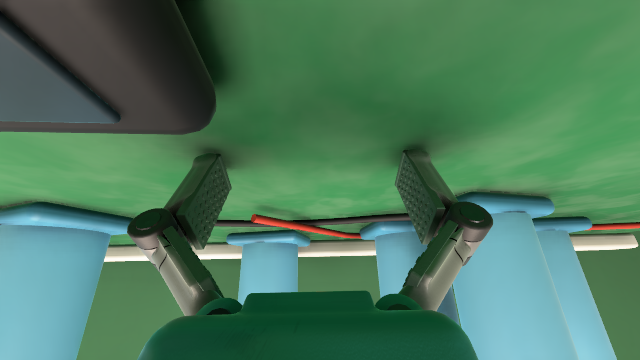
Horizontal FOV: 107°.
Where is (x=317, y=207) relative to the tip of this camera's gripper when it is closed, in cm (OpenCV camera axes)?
(0.2, 3.4, 10.6)

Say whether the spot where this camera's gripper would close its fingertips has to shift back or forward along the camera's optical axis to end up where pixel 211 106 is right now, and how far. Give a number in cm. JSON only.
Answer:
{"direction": "back", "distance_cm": 6.5}

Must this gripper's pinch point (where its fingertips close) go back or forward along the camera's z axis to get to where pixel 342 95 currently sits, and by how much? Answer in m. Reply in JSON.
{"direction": "back", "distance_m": 0.048}

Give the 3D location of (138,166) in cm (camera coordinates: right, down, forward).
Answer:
(-10.7, -0.8, 14.2)

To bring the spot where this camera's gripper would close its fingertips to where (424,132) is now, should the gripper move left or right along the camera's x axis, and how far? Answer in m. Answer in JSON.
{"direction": "right", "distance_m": 0.054}

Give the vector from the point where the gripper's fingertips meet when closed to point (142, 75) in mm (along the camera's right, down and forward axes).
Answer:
(-33, -15, -86)

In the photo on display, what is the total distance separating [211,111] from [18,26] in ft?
0.123

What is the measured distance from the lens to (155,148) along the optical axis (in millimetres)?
122

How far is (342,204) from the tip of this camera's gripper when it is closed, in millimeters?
105

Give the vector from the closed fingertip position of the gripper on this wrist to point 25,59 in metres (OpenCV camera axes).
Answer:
(-0.047, -0.014, -0.095)

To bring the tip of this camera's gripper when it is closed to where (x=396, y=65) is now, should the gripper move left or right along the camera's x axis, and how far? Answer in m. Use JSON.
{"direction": "right", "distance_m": 0.028}

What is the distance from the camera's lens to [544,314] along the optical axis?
0.173m

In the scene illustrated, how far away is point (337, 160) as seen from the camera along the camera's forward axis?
140 millimetres

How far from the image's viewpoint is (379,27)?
64 millimetres

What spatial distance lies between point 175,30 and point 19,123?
5.4cm

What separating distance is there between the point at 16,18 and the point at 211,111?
1.50 inches

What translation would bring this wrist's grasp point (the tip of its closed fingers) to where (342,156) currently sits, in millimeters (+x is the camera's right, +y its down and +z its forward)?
(17, -7, -1)

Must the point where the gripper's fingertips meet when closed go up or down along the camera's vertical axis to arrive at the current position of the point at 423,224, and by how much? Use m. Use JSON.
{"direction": "down", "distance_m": 0.026}

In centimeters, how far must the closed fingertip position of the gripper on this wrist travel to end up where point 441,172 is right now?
8.9

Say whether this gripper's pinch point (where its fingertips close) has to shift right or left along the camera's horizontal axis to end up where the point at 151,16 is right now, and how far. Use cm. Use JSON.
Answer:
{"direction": "left", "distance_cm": 2.7}
